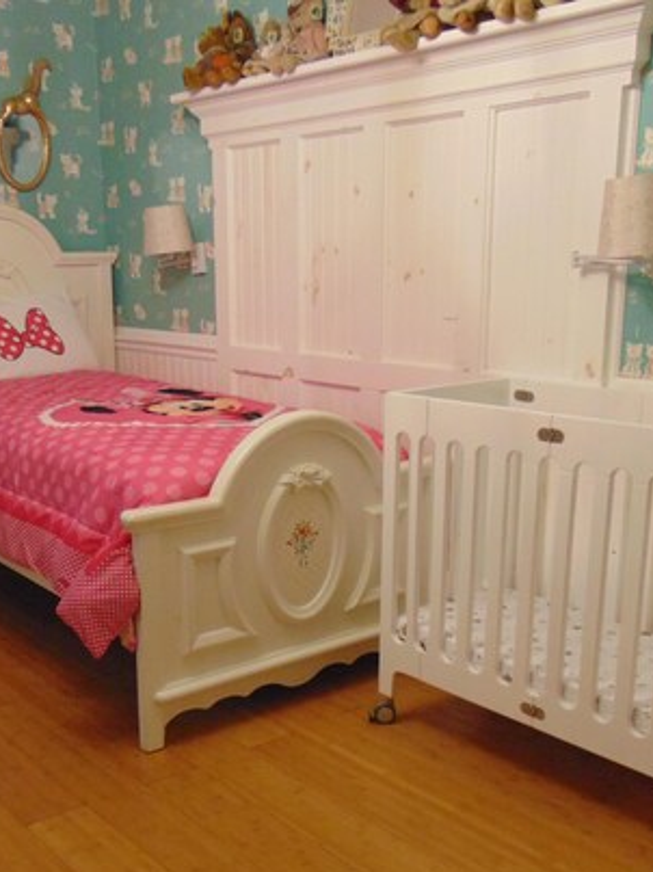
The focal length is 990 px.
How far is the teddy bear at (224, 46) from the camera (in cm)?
357.2
